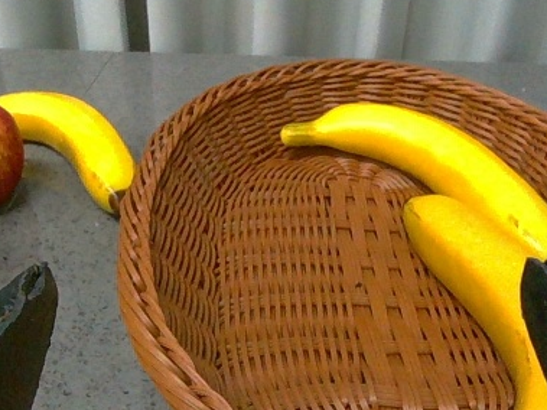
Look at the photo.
Q1. Left/right offset of the brown wicker basket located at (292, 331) with respect to the end effector? Answer in centimetres. Leave out the unit. Count left as positive.
A1. -2.4

Q2. how much further forward from the fingertips to the brown wicker basket
Answer in centimetres. Leave out the unit.
A2. 12.2

